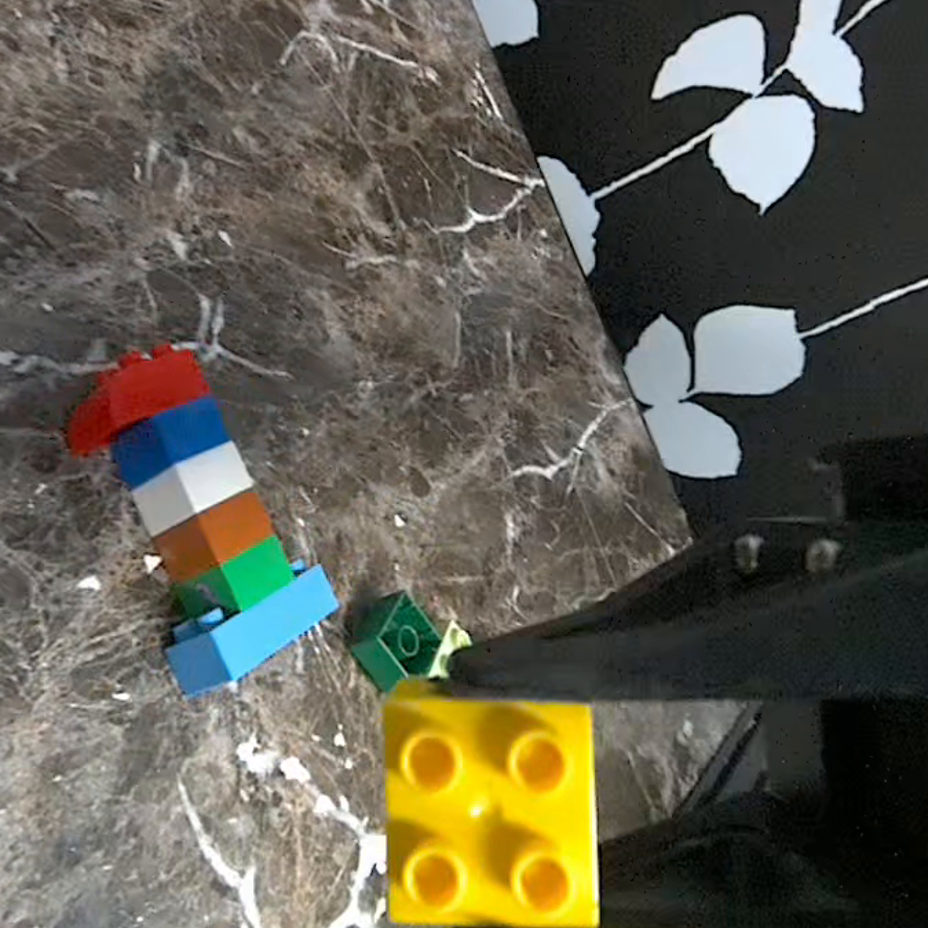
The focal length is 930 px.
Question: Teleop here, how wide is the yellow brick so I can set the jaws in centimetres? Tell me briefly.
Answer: Something like 3.1 cm.

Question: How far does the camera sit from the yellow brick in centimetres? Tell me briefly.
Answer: 13.9 cm.

